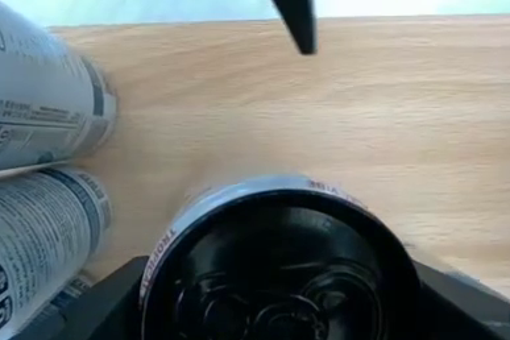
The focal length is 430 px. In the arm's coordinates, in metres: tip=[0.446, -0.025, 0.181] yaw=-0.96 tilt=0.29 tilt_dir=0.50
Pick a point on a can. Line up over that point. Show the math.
Can: at (281, 289)
Where the gripper would land: (267, 284)
Error right in the picture ≈ -0.001 m
Error up in the picture ≈ 0.006 m
Picture right, in the arm's axes = (cos(yaw), sin(yaw)) = (cos(-0.96), sin(-0.96)) = (0.574, -0.819)
Picture up, in the arm's axes = (-sin(yaw), cos(yaw)) = (0.819, 0.574)
Move = error right * picture right + error up * picture up = -0.001 * (0.574, -0.819) + 0.006 * (0.819, 0.574) = (0.004, 0.004) m
Goal = tip + move = (0.446, -0.025) + (0.004, 0.004) = (0.450, -0.021) m
Length of the move = sqrt(0.004^2 + 0.004^2) = 0.006 m
Already lined up (within 0.02 m)? 0.006 < 0.02, so yes
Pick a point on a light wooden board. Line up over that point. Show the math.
Light wooden board: at (432, 116)
Where the gripper would land: (267, 284)
Error right in the picture ≈ 0.108 m
Error up in the picture ≈ 0.062 m
Picture right, in the arm's axes = (cos(yaw), sin(yaw)) = (cos(-0.96), sin(-0.96)) = (0.574, -0.819)
Picture up, in the arm's axes = (-sin(yaw), cos(yaw)) = (0.819, 0.574)
Move = error right * picture right + error up * picture up = 0.108 * (0.574, -0.819) + 0.062 * (0.819, 0.574) = (0.113, -0.053) m
Goal = tip + move = (0.446, -0.025) + (0.113, -0.053) = (0.559, -0.078) m
Length of the move = sqrt(0.113^2 + (-0.053)^2) = 0.125 m
Already lined up (within 0.02 m)? 0.125 >= 0.02, so no
